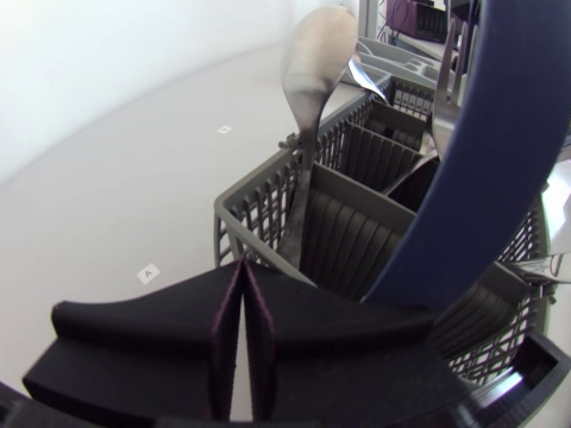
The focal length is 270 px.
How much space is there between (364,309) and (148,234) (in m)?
0.234

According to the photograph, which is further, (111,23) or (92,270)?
(111,23)

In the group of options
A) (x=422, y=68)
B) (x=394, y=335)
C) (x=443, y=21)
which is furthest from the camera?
(x=443, y=21)

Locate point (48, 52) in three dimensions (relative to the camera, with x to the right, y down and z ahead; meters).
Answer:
(-0.396, -0.276, 0.261)

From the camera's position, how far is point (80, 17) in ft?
0.905

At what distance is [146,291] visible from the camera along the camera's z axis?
0.195m

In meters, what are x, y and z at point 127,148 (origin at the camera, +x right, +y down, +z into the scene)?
(-0.228, -0.095, 0.336)

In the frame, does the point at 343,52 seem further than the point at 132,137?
No

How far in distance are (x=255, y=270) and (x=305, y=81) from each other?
0.085 metres

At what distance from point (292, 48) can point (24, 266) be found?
1.079 ft

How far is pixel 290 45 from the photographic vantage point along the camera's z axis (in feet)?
0.374

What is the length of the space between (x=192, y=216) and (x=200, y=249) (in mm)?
41

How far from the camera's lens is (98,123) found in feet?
1.304

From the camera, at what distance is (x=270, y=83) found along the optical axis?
0.492 meters

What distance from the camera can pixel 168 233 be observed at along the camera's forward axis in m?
0.237

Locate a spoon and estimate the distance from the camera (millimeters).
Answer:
(319, 60), 107 millimeters

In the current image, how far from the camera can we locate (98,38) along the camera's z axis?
332mm

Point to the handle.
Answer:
[491,156]

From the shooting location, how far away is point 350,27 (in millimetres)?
102
